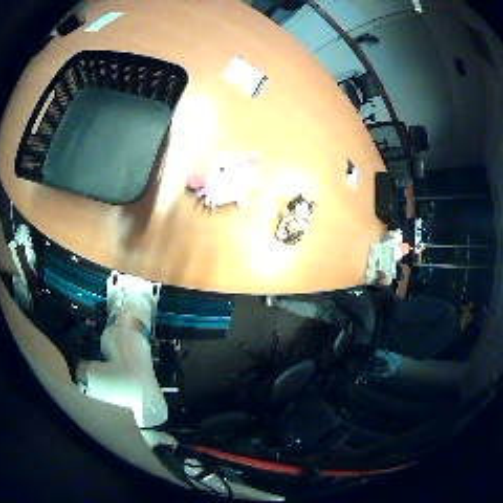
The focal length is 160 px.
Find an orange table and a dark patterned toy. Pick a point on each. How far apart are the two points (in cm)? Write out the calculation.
Orange table: at (231, 252), depth ≈ 42.3 cm
Dark patterned toy: at (294, 219), depth ≈ 50.4 cm
Gap across the image ≈ 20.8 cm
Depth gap = 50.4 − 42.3 = 8.1 cm
Distance = √(gap across the image² + depth gap²) = √(20.8² + 8.1²) = 22.3 cm
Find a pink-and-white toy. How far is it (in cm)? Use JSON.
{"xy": [221, 181], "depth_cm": 32.4}
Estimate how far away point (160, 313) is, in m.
0.32
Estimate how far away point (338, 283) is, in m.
0.79
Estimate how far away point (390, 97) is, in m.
1.92
